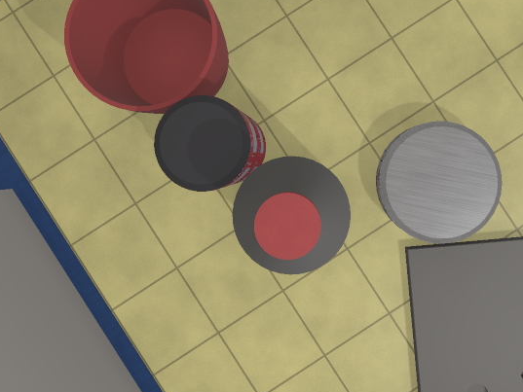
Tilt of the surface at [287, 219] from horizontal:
0°
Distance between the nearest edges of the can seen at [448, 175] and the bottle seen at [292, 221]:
3 cm
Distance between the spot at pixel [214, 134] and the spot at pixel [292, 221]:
9 cm
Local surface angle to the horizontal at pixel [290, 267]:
65°
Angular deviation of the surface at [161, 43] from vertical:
90°
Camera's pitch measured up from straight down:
5°
